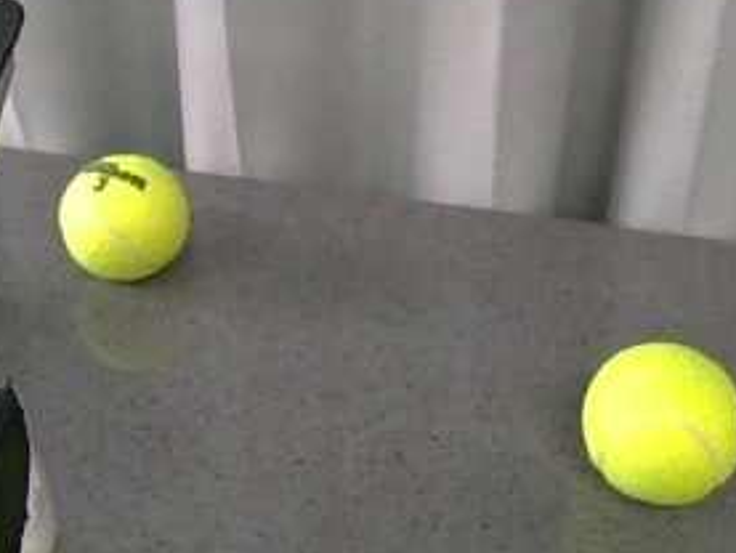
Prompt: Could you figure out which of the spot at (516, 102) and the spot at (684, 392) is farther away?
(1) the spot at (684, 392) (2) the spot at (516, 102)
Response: (2)

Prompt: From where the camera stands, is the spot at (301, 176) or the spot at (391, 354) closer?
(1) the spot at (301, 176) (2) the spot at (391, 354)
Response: (2)

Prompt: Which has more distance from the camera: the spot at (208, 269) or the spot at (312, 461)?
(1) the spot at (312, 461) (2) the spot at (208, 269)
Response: (2)

